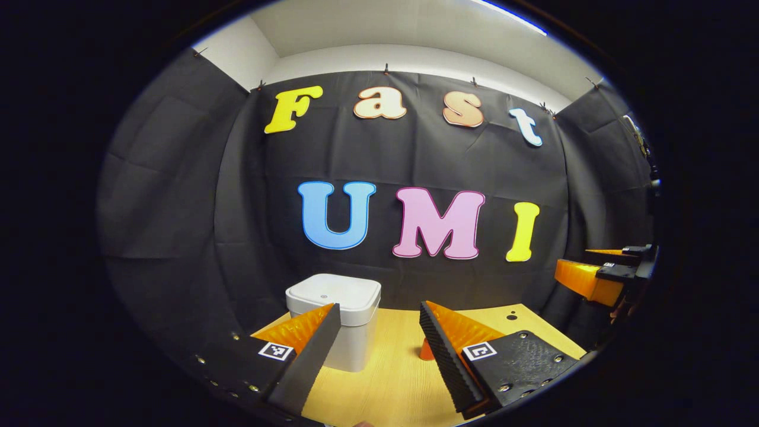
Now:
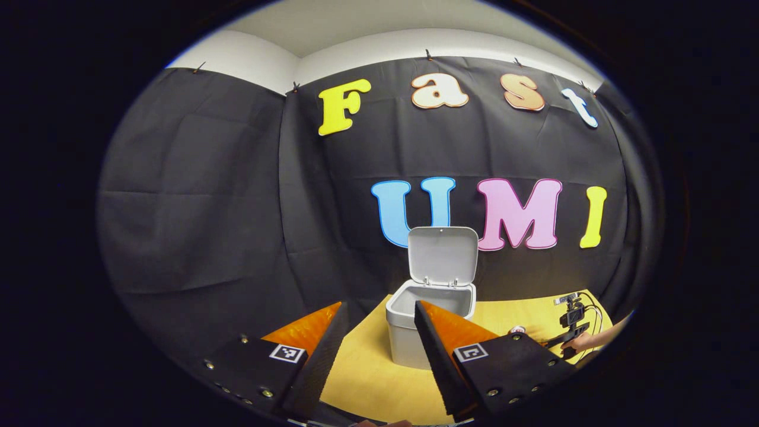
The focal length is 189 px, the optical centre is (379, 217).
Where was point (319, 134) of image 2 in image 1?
[264, 132]
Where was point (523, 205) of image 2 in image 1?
[441, 215]
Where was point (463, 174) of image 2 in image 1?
[385, 181]
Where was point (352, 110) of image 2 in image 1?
[299, 113]
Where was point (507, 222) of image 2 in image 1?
[424, 230]
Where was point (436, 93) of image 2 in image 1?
[377, 105]
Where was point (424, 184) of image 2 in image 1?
[347, 187]
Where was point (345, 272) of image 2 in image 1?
[266, 269]
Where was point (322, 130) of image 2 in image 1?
[268, 129]
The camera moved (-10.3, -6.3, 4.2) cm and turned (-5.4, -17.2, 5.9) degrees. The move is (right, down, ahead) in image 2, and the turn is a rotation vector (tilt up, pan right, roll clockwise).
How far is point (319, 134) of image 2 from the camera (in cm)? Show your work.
Same point in image 1: (264, 132)
Lens distortion: too large to triangulate
Depth by eye: about 81.2 cm
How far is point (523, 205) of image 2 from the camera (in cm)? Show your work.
Same point in image 1: (441, 215)
Lens distortion: too large to triangulate
Depth by eye: about 58.0 cm
